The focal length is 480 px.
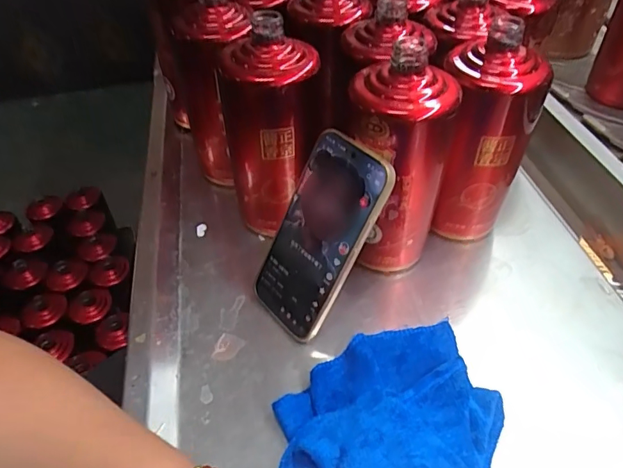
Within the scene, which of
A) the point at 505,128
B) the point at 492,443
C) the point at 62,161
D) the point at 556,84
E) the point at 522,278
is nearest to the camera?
the point at 492,443

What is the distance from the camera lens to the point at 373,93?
342mm

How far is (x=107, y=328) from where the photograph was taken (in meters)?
0.85

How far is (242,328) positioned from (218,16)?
0.28 meters

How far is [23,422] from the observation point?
0.23 m

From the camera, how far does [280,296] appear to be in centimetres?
40.0

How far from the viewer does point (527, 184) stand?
485 mm

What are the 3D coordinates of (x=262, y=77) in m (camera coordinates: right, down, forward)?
(-0.037, -0.118, 0.361)

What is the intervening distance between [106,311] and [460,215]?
0.70m

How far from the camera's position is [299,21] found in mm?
453

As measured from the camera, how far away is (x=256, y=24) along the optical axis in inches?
14.48

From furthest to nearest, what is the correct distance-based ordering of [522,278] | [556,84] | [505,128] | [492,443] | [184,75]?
[556,84]
[184,75]
[522,278]
[505,128]
[492,443]

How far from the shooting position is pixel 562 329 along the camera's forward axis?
39.5 cm

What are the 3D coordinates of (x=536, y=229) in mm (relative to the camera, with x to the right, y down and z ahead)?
(220, -5, 459)

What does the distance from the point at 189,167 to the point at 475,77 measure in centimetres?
33.0

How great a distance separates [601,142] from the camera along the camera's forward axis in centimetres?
50.0

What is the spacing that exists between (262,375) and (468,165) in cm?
23.9

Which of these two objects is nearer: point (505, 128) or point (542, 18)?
point (505, 128)

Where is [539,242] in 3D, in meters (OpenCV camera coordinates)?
(0.218, 0.008, 0.450)

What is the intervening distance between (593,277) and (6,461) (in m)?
0.45

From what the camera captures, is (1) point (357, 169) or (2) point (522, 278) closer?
(1) point (357, 169)

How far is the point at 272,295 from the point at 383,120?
17.1cm

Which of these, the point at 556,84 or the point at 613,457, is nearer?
the point at 613,457
